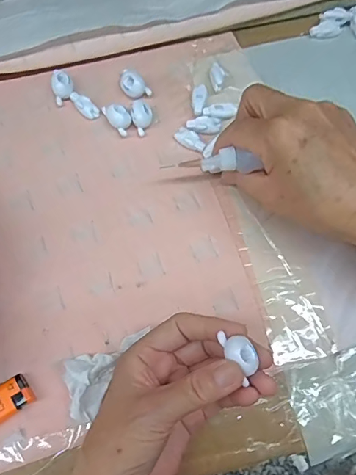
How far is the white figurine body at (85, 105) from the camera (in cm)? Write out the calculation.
Endpoints: (72, 92), (96, 118)
Real span ~ 3.1 cm
Apparent span = sqrt((96 - 72)**2 + (118 - 92)**2) = 35 px
Focal length ~ 410 px
Depth = focal length * real span / apparent span = 410 * 3.1 / 35 = 36.3 cm
